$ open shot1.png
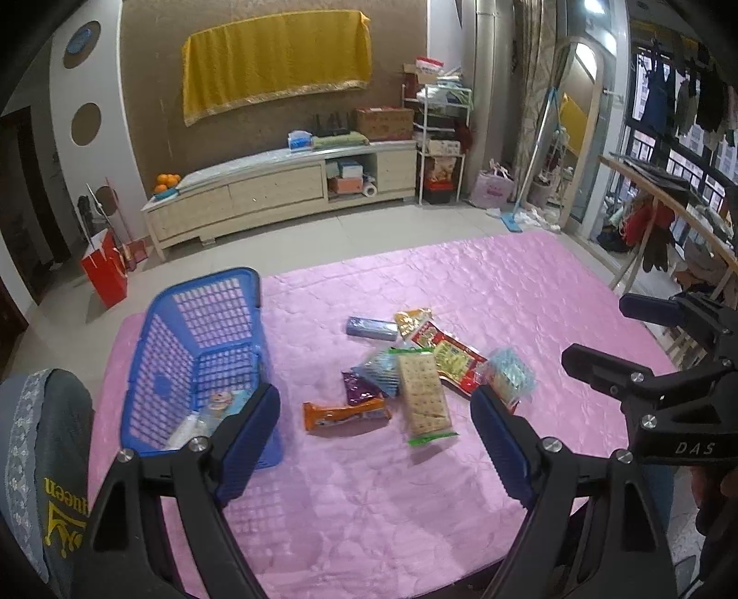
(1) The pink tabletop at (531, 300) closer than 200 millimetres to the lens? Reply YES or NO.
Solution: NO.
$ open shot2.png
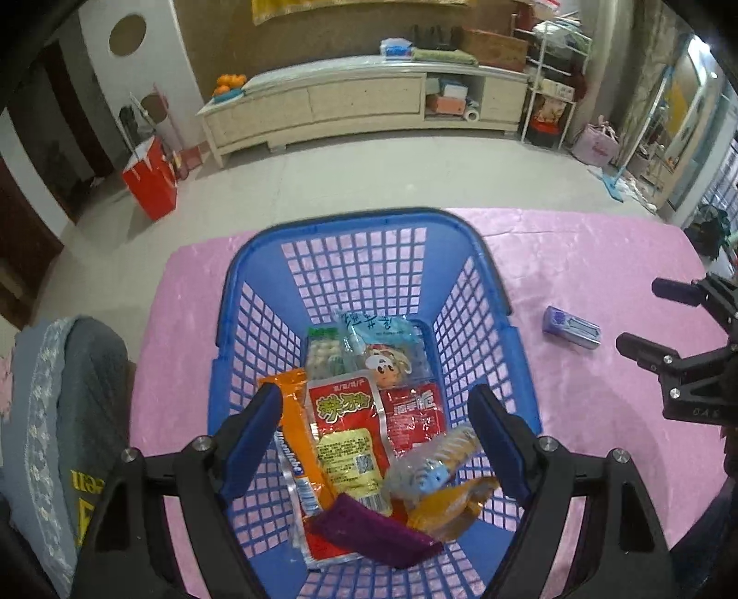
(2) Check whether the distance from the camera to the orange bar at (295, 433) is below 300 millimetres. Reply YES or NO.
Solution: YES.
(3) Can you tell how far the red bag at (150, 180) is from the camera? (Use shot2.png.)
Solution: 894 millimetres.
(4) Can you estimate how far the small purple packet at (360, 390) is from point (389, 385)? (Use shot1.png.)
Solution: 38 millimetres.
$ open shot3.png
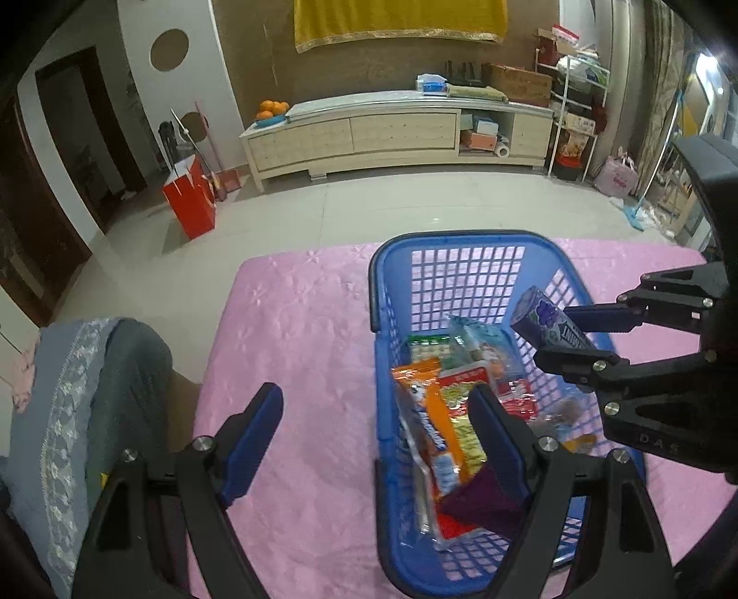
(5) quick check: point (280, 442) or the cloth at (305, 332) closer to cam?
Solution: Point (280, 442).
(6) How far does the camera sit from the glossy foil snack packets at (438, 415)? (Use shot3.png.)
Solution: 177 millimetres.
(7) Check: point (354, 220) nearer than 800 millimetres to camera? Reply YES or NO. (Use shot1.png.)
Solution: NO.
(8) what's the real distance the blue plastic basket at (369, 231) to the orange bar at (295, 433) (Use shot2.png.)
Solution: 143 millimetres.
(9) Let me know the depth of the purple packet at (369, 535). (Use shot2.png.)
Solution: 127 millimetres.
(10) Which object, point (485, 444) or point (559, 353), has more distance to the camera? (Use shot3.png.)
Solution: Point (559, 353).
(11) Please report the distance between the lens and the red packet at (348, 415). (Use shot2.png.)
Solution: 190 millimetres.
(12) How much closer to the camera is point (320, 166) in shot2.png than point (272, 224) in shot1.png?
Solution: 427 millimetres.
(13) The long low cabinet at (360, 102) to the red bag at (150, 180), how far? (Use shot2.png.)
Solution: 1048 millimetres.
